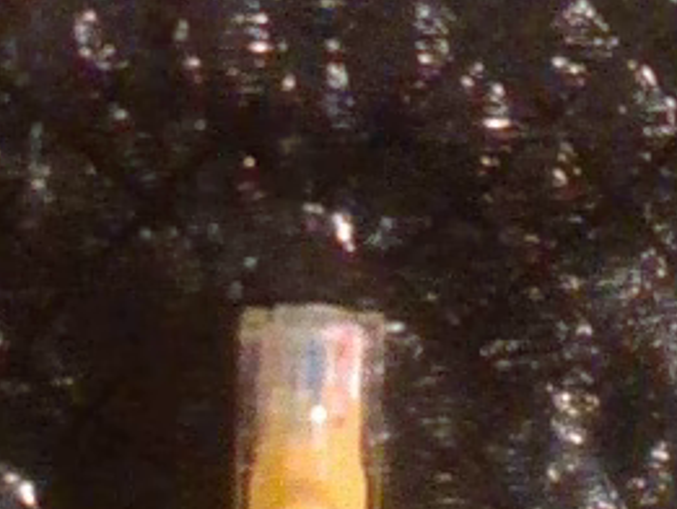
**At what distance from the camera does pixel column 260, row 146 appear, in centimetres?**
~12.5 centimetres

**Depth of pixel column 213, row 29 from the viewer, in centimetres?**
~12.1 centimetres

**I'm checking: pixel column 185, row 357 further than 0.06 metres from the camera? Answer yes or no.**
yes

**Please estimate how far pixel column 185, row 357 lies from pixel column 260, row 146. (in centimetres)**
~1.9 centimetres

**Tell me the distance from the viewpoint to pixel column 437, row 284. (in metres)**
~0.133 metres

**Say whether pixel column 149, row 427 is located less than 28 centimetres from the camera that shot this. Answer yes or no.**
yes

